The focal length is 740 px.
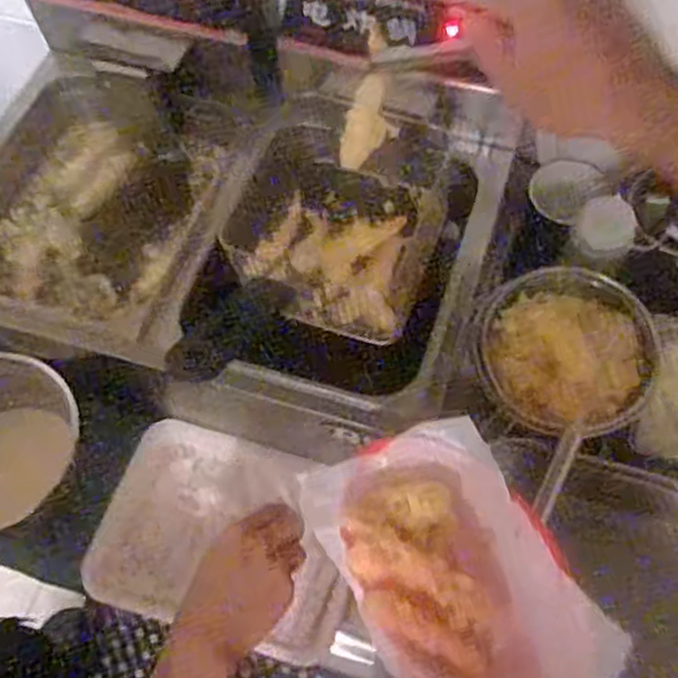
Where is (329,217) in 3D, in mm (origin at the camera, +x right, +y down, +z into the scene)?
(-9, -129, 794)

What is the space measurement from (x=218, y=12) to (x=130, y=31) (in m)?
0.102

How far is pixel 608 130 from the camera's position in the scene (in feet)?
2.639

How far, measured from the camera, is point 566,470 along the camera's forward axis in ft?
2.355

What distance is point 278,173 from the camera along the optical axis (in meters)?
0.798

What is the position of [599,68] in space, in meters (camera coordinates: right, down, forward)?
(0.279, -0.289, 0.783)

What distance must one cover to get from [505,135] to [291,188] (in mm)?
241

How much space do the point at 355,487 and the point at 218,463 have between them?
31.1 centimetres

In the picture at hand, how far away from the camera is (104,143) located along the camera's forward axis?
91.6 centimetres

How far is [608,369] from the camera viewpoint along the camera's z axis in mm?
744

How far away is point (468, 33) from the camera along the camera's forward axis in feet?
2.545

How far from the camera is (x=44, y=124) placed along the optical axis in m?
0.920

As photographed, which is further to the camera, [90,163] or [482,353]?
[90,163]

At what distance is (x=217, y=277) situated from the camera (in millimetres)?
739

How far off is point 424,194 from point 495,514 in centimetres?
38.3

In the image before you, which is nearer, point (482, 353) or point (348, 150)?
point (348, 150)

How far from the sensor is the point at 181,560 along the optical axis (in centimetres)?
76.3

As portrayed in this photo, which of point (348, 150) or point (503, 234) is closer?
point (348, 150)

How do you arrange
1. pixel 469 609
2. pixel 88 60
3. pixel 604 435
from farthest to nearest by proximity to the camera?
pixel 88 60, pixel 604 435, pixel 469 609

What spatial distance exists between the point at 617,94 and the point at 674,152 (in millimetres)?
89

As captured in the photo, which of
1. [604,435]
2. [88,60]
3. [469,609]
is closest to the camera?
[469,609]

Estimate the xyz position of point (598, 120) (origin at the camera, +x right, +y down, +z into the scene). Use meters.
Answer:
(0.284, -0.239, 0.802)

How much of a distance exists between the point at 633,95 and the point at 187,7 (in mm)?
489
